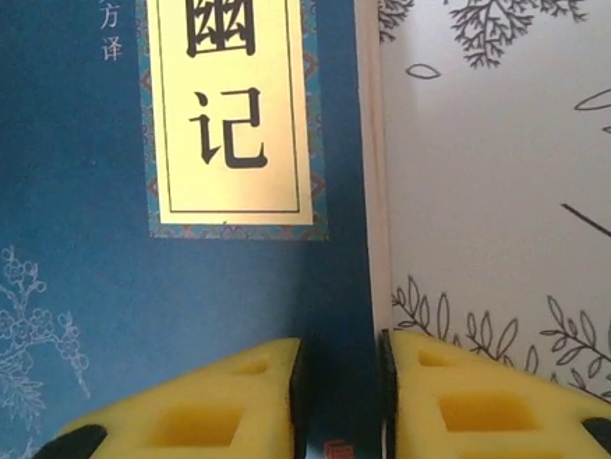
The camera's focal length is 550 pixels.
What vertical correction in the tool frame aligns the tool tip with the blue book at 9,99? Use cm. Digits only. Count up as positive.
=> 3.5
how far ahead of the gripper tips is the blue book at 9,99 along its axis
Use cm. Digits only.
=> 3.5
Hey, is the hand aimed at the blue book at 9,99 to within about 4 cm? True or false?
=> false
